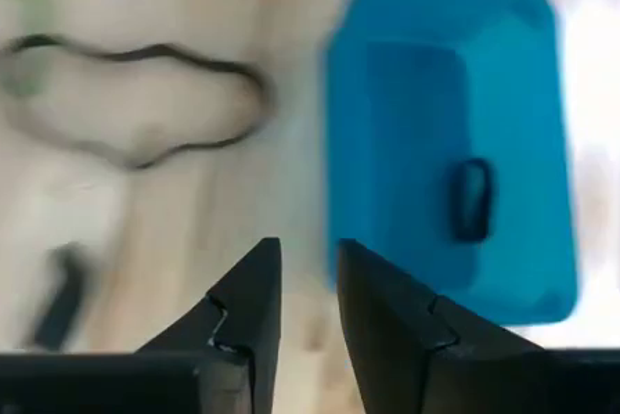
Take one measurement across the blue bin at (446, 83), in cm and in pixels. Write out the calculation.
Actual span: about 13.5 cm
Edges: (327, 149), (565, 144)
Span in the image = sqrt((565 - 327)^2 + (149 - 144)^2) = 238 px
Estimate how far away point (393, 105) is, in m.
0.300
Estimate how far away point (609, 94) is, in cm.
34.9
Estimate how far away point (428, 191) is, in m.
0.299
